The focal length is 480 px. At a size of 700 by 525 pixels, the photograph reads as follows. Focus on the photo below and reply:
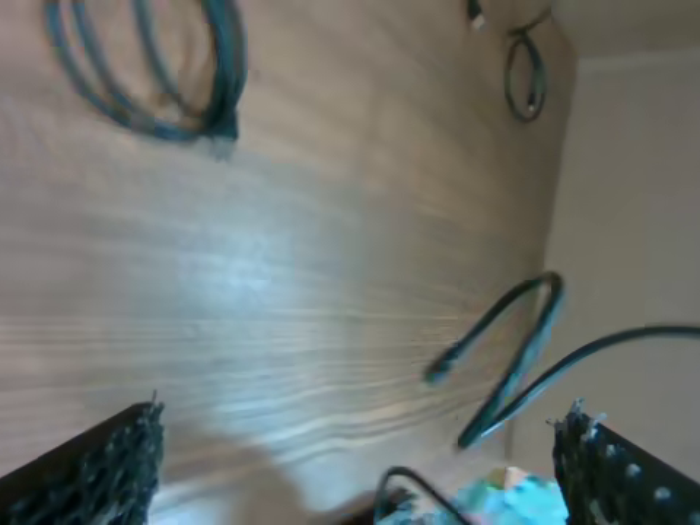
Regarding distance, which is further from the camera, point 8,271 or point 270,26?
point 270,26

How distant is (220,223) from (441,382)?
410mm

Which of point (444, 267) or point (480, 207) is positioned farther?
point (480, 207)

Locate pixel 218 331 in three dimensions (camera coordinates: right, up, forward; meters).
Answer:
(-0.096, -0.051, 0.349)

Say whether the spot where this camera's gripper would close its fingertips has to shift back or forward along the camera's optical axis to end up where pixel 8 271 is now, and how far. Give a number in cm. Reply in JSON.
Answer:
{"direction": "forward", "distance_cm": 15.0}

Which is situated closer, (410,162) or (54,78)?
(54,78)

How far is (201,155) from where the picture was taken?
319 millimetres

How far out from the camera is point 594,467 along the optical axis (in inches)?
3.18

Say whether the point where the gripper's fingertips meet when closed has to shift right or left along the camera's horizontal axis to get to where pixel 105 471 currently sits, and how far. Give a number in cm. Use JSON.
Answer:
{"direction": "left", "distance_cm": 4.2}

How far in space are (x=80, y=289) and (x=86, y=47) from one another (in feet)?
0.44

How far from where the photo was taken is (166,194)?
30.4 cm

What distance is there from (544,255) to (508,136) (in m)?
0.30

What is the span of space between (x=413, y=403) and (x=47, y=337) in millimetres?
425

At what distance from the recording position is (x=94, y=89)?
0.26m

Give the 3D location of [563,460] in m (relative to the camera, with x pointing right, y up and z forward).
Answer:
(0.044, -0.040, 0.094)

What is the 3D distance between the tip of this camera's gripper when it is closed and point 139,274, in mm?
245

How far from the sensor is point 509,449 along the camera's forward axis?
887 mm

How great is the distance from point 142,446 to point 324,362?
14.21 inches

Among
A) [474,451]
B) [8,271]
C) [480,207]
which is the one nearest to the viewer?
[8,271]

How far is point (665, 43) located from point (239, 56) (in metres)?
0.78

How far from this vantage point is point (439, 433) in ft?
2.13

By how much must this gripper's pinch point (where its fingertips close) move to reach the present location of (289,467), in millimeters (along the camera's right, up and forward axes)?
(-57, -151, 332)

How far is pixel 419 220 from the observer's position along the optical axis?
53.5 centimetres

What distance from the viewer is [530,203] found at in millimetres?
789

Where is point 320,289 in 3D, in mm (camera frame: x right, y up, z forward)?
(-26, -24, 427)

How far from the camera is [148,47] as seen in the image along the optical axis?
0.28 meters

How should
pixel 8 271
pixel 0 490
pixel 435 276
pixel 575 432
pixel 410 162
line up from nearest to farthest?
pixel 0 490 < pixel 575 432 < pixel 8 271 < pixel 410 162 < pixel 435 276
